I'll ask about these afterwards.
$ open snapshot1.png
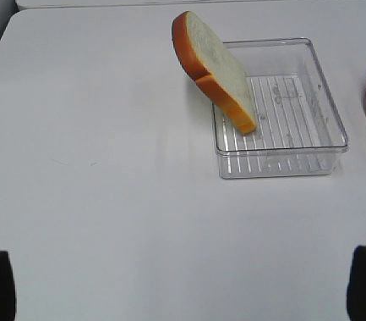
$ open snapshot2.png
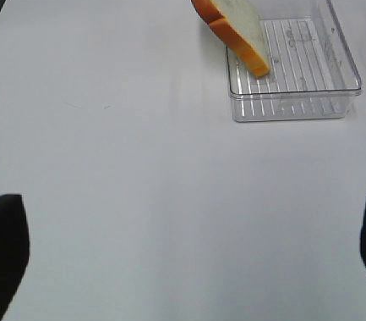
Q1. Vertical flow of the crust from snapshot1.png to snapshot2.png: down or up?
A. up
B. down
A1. A

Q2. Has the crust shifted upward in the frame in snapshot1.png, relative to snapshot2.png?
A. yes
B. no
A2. B

